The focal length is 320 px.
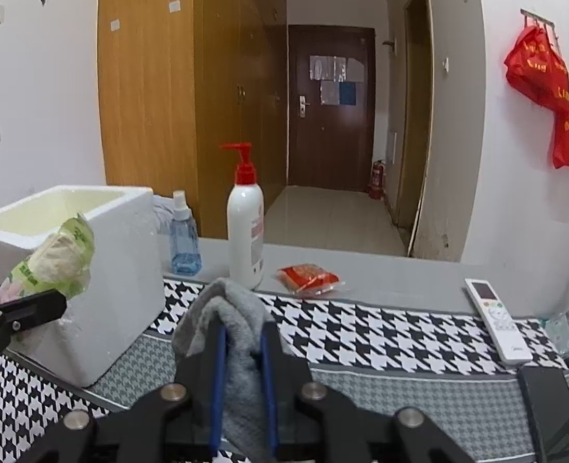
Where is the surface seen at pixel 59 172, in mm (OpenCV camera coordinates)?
(-1050, -297, 1218)

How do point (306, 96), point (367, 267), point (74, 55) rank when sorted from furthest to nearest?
point (306, 96) > point (74, 55) > point (367, 267)

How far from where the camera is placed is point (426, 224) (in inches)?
74.45

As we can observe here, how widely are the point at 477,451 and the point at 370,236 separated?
8.133 ft

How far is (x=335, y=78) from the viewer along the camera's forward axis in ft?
11.346

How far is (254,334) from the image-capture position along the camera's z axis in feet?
0.377

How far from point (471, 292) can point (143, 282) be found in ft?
1.496

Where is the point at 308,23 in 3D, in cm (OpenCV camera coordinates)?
(36.6, -249.6, 324.5)

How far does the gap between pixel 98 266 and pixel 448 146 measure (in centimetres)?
172.3

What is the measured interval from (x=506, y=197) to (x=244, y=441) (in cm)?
144.7

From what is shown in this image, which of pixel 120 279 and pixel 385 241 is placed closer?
pixel 120 279

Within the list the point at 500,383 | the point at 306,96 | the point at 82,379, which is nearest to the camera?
the point at 82,379

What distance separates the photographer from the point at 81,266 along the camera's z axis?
6.63 inches

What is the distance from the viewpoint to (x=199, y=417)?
0.218ft

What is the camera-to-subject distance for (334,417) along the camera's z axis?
66 millimetres

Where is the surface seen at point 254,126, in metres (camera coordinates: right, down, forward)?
(-0.220, -0.809, 2.370)

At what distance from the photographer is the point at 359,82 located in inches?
134.53

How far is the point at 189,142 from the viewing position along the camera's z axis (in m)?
1.429

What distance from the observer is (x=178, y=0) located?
1159 millimetres

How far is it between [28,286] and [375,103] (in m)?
3.890

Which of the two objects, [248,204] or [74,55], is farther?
[74,55]

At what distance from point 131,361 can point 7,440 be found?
16.8 centimetres
